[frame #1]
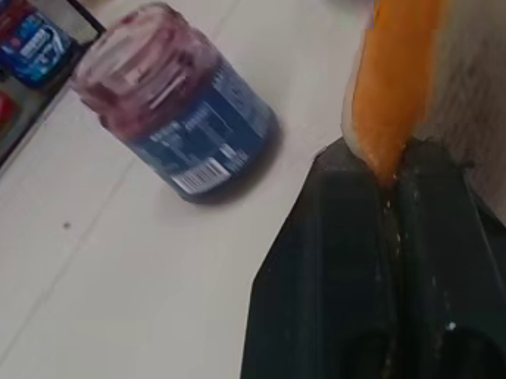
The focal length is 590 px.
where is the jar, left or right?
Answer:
Left
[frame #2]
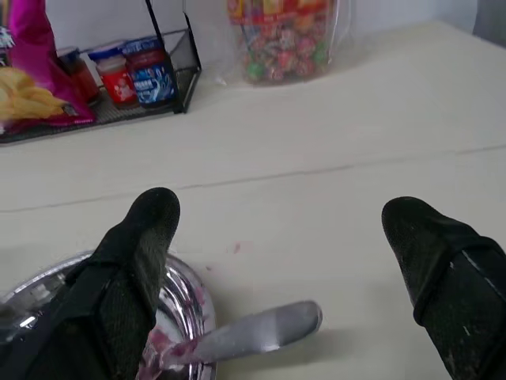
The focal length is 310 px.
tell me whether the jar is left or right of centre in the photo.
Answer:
Left
